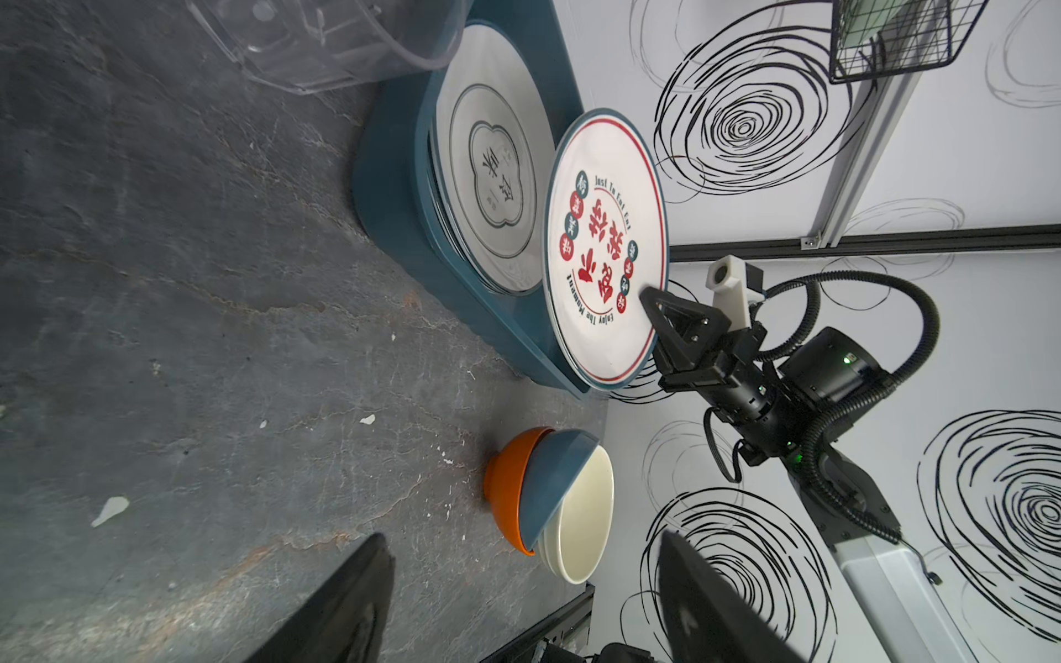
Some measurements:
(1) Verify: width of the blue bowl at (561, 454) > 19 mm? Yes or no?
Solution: yes
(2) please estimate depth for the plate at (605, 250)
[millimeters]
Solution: The depth is 313 mm.
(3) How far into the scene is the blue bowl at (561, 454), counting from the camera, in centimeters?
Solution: Around 33 cm.
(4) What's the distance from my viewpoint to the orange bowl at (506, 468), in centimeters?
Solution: I'd say 34 cm.
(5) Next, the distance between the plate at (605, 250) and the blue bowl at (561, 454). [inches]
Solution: That's roughly 7 in.
